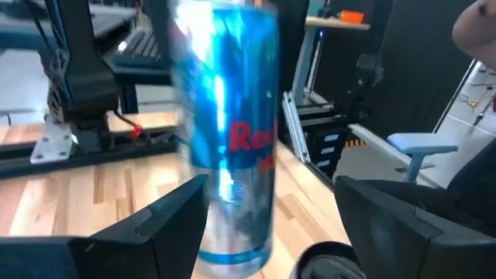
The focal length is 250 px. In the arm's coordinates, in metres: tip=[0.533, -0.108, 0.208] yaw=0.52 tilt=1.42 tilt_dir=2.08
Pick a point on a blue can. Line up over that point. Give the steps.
Blue can: pixel (229, 146)
Where the gripper would land: (257, 273)
Error right in the image: about -0.020 m
Error up in the image: about 0.011 m
Image right, in the arm's axes = (cos(yaw), sin(yaw)) = (cos(0.52), sin(0.52)) = (0.868, 0.497)
Image up, in the arm's axes = (-sin(yaw), cos(yaw)) = (-0.497, 0.868)
Move = error right * image right + error up * image up = -0.020 * (0.868, 0.497) + 0.011 * (-0.497, 0.868) = (-0.023, 0.000) m
Goal = tip + move = (0.533, -0.108) + (-0.023, 0.000) = (0.510, -0.108) m
Distance to move = sqrt((-0.023)^2 + 0.000^2) = 0.023 m
Lined up before moving (within 0.02 m)? 0.023 >= 0.02, so no
